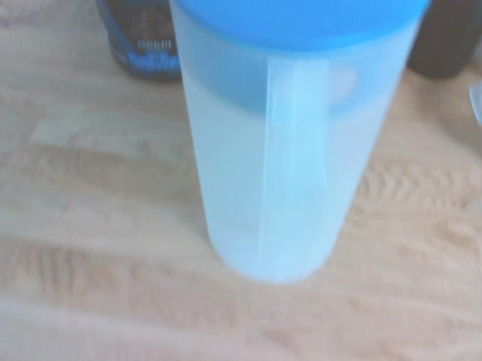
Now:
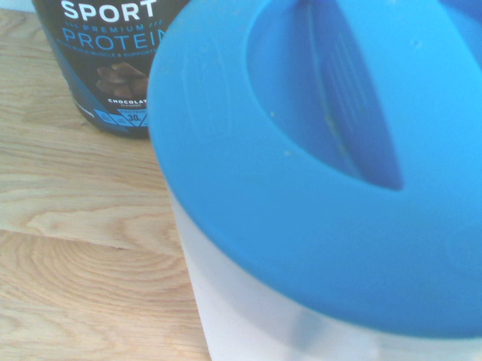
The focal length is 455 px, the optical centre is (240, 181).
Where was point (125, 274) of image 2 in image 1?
[149, 178]
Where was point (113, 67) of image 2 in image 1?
[143, 11]
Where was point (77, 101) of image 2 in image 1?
[114, 47]
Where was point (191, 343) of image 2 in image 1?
[198, 225]
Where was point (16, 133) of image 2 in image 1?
[65, 77]
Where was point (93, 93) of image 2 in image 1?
[126, 38]
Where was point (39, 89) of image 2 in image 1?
[84, 46]
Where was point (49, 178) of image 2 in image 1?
[91, 110]
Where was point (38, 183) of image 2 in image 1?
[82, 113]
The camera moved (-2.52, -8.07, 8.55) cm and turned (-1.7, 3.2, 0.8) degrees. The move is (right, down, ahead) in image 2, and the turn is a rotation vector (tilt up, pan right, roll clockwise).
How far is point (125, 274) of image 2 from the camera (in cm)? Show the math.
Match in image 1: (149, 178)
Lens distortion: small
Without the rotation = (149, 178) rotated by (1.7, -3.2, -0.8) degrees = (122, 166)
Disparity in y = 166 - 274 = -108 px
Pixels from centre = 166 - 181 = -15 px
Depth = (focal length * move down - pixels from centre * move ahead) / disparity = (455 * (-8.07) - (-15) * 8.55) / (-108) = (-3671.85 - (-128.25)) / (-108) = -3543.6 / (-108) = 32.8 cm
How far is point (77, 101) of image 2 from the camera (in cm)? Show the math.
Match in image 1: (114, 47)
Lens distortion: small
Without the rotation = (114, 47) rotated by (1.7, -3.2, -0.8) degrees = (83, 32)
Disparity in y = 32 - 101 = -69 px
Pixels from centre = 32 - 181 = -149 px
Depth = (focal length * move down - pixels from centre * move ahead) / disparity = (455 * (-8.07) - (-149) * 8.55) / (-69) = (-3671.85 - (-1273.95)) / (-69) = -2397.9 / (-69) = 34.8 cm
